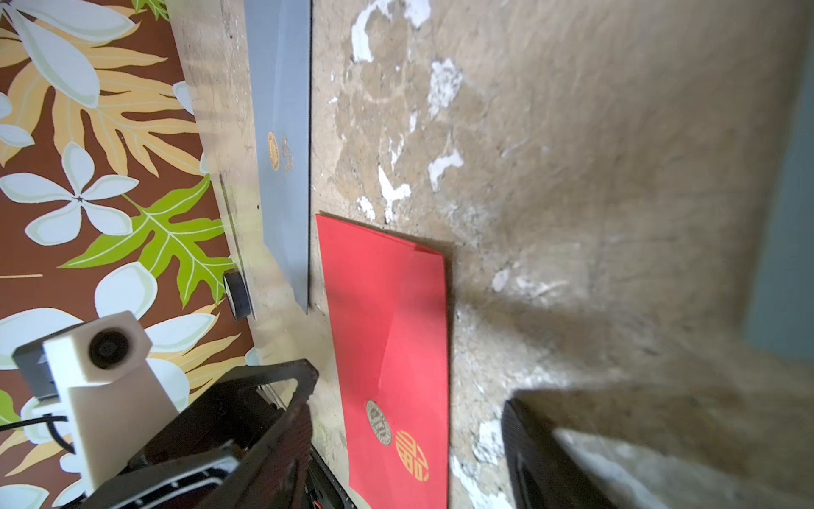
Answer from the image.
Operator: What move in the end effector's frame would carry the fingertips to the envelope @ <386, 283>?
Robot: 0.009 m to the left; 0.021 m up; 0.045 m forward.
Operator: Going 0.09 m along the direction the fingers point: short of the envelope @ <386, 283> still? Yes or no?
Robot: No.
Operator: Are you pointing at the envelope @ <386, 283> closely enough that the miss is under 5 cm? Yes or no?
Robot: Yes.
